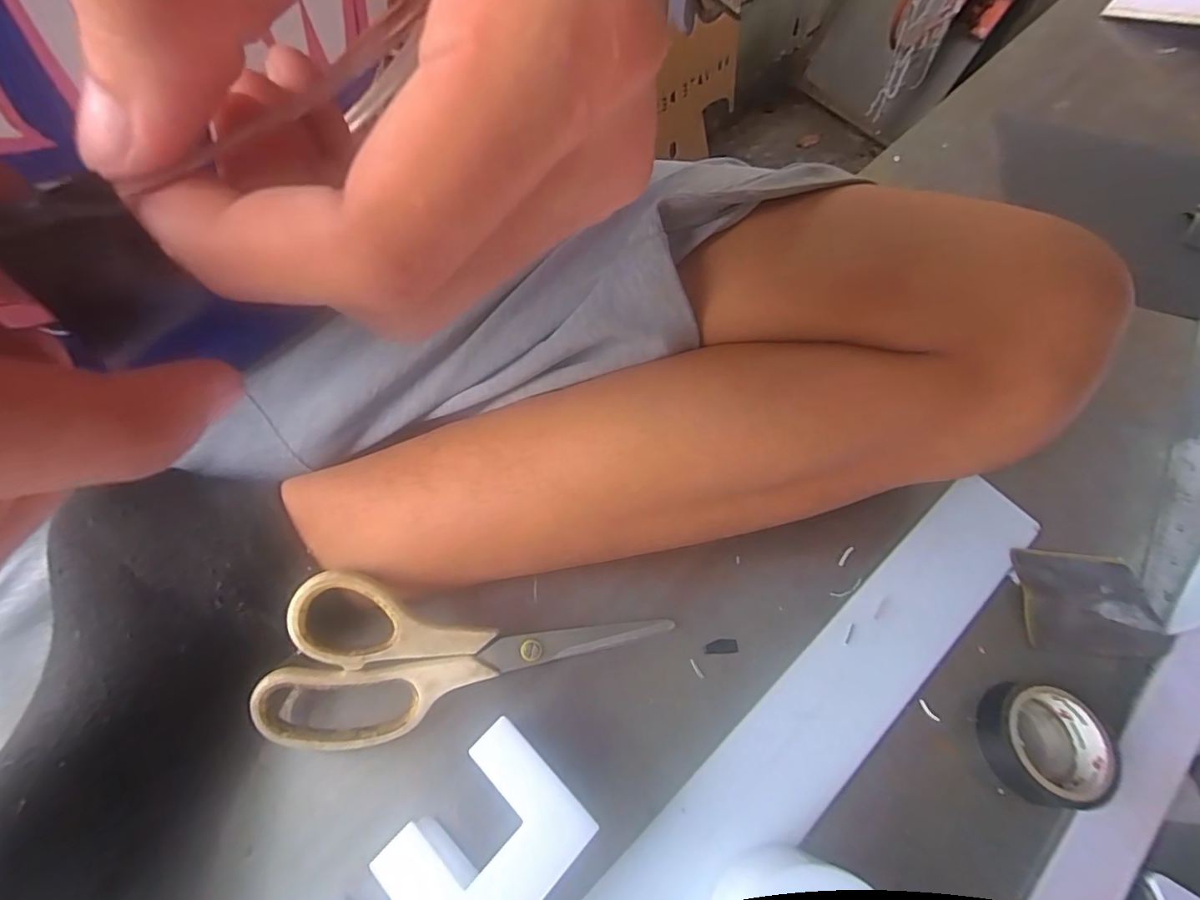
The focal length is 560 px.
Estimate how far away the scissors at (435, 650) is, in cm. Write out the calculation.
Edges: (312, 575), (671, 629)
Real size across the view: about 17.0 cm
Apparent size = sqrt((671 - 312)^2 + (629 - 575)^2) = 363 px
Distance = focal length * real size / apparent size = 560 * 17.0 / 363 = 26.2 cm
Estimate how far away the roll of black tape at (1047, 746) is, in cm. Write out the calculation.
Edges: (980, 748), (1116, 748)
Real size across the view: about 6.4 cm
Apparent size = 1116 - 980 = 136 px
Distance = focal length * real size / apparent size = 560 * 6.4 / 136 = 26.4 cm
